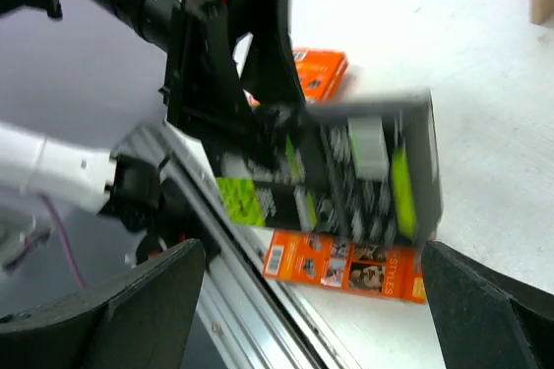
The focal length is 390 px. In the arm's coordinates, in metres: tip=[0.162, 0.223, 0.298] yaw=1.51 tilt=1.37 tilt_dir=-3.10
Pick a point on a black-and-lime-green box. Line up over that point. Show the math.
Black-and-lime-green box: at (357, 177)
Going straight down, the gripper lands at: (438, 335)
Gap right in the picture ≈ -0.007 m
Gap up in the picture ≈ 0.076 m
Picture right, in the arm's axes = (cos(yaw), sin(yaw)) = (cos(1.51), sin(1.51)) = (0.061, 0.998)
Picture up, in the arm's axes = (-sin(yaw), cos(yaw)) = (-0.998, 0.061)
Move = gap right × picture right + gap up × picture up = -0.007 × (0.061, 0.998) + 0.076 × (-0.998, 0.061) = (-0.076, -0.002) m
Target = tip + move = (0.162, 0.223) + (-0.076, -0.002) = (0.086, 0.221) m
Distance to move = √((-0.076)² + (-0.002)²) = 0.076 m
Lined up before the move (within 0.02 m)? 0.076 ≥ 0.02, so no
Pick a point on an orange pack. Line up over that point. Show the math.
Orange pack: at (313, 259)
Going straight down, the gripper lands at: (438, 335)
Gap right in the picture ≈ -0.126 m
Gap up in the picture ≈ 0.089 m
Picture right, in the arm's axes = (cos(yaw), sin(yaw)) = (cos(1.51), sin(1.51)) = (0.061, 0.998)
Picture up, in the arm's axes = (-sin(yaw), cos(yaw)) = (-0.998, 0.061)
Move = gap right × picture right + gap up × picture up = -0.126 × (0.061, 0.998) + 0.089 × (-0.998, 0.061) = (-0.097, -0.120) m
Target = tip + move = (0.162, 0.223) + (-0.097, -0.120) = (0.065, 0.103) m
Distance to move = √((-0.097)² + (-0.120)²) = 0.154 m
Lined up before the move (within 0.02 m)? 0.154 ≥ 0.02, so no
